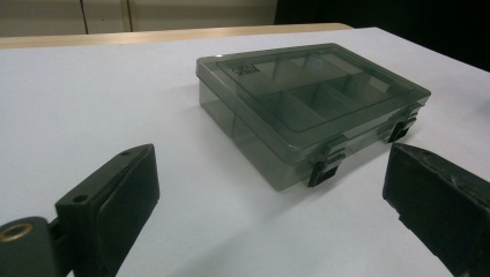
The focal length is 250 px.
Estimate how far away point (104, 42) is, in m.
0.377
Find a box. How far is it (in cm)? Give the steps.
Location: (302, 89)
Edge pixels: (220, 126), (424, 103)
Span in the image = sqrt((424 - 220)^2 + (126 - 103)^2) = 205 px
Real span: about 20.3 cm
Distance from the camera = focal length * real span / span in the image = 250 * 20.3 / 205 = 24.8 cm
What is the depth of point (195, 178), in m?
0.183
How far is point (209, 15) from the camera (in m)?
1.550
